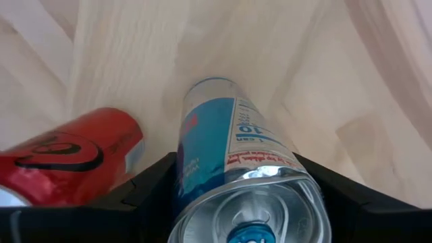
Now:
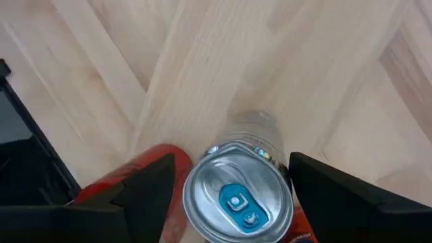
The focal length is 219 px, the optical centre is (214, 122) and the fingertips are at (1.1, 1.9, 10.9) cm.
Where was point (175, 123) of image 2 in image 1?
[113, 84]
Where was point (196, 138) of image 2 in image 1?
[140, 101]
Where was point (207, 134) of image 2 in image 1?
[152, 97]
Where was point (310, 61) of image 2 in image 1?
out of view
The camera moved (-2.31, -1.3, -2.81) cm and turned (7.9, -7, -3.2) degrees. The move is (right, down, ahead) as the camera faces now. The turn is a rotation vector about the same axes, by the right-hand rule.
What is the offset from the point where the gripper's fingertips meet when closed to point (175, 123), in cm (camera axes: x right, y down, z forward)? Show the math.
Match in image 1: (113, 84)
Lens distortion: small
Corrected for the turn = (113, 84) rotated by (-7.9, 7, 3.2) degrees = (146, 111)
Disparity in x = 146 - 175 = -29 px
Pixels from centre = 146 - 214 = -68 px
Depth = (focal length * move right - pixels from centre * move ahead) / disparity = (219 * (-2.31) - (-68) * (-2.81)) / (-29) = (-505.89 - 191.08) / (-29) = -696.97 / (-29) = 24.0 cm
Right of the camera = (x - centre x) * depth / focal length = (175 - 214) * 24.0 / 219 = -4.3 cm
Down from the camera = (y - centre y) * depth / focal length = (123 - 122) * 24.0 / 219 = 0.1 cm
From the fingertips = (right, down, depth) - fingertips = (-4.3, 0.1, 24.0) - (1.1, 1.9, 10.9) = (-5.4, -1.8, 13.1) cm
Would the fingertips close on that exact spot? no
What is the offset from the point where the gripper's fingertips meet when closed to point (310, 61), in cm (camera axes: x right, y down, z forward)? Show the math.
Match in image 1: out of view, so can't triangulate
Depth by eye ~ 20.7 cm
Right of the camera = (x - centre x) * depth / focal length = (310 - 214) * 20.7 / 219 = 9.1 cm
Down from the camera = (y - centre y) * depth / focal length = (61 - 122) * 20.7 / 219 = -5.8 cm
From the fingertips = (right, down, depth) - fingertips = (9.1, -5.8, 20.7) - (1.1, 1.9, 10.9) = (8.0, -7.7, 9.8) cm
Would the fingertips close on that exact spot? no
